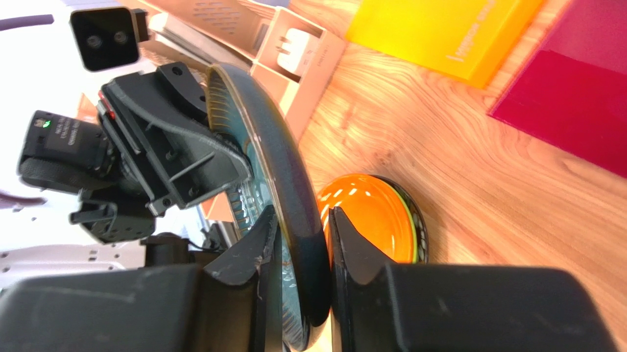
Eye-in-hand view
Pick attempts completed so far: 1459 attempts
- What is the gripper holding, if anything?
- A dark, round plate-like dish
- Please tell me the depth of the plate at (283,172) as seen from the camera. Measure in inches.
- Around 3.8in.
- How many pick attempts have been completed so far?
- 1459 attempts
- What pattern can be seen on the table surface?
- The table surface has a light brown wood grain pattern.
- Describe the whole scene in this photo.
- A black gripper is holding a dark round dish on edge above a wooden surface. An orange round dish sits behind it, with a flat yellow item and a dark red item further back. On the left are a beige container with compartments and some black robot equipment against a pale background.
